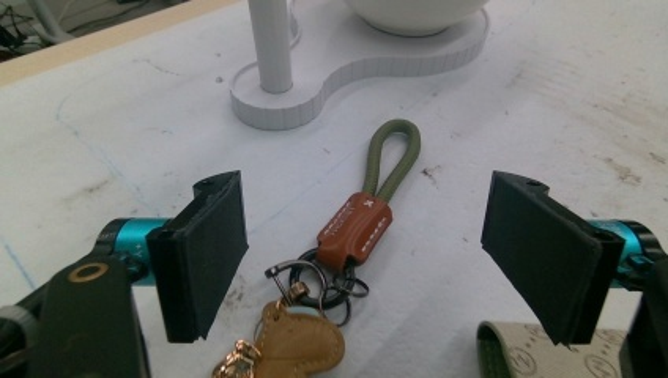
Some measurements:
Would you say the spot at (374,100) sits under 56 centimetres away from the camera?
Yes
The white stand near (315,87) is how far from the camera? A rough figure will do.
22 centimetres
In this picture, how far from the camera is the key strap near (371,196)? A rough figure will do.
17 centimetres
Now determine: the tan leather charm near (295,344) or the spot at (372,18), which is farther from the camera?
The spot at (372,18)
